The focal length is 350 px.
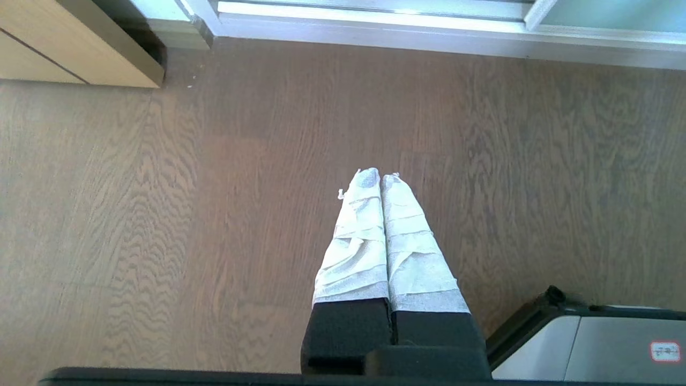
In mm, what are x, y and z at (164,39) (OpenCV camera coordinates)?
(-387, -338, 737)

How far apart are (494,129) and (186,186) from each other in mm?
644

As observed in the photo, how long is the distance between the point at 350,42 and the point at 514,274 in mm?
582

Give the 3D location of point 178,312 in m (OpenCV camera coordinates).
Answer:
(-0.325, 0.224, 0.673)

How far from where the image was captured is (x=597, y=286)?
66.0 centimetres

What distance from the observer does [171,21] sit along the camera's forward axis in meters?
0.685

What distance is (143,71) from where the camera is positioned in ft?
2.187

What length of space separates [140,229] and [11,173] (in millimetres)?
314

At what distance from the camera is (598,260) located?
66.7 centimetres

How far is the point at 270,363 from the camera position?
25.74 inches

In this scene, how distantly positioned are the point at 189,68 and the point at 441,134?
1.832ft

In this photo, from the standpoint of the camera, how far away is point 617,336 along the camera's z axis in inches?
15.56

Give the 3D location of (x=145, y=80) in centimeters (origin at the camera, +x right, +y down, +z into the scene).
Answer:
(-40.4, -23.6, 69.7)

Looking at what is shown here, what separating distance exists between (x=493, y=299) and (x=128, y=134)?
2.682ft

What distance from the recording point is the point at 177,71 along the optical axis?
750mm

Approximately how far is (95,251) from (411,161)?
2.193 feet

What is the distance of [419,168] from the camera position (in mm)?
706

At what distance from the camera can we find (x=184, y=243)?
69.4 centimetres
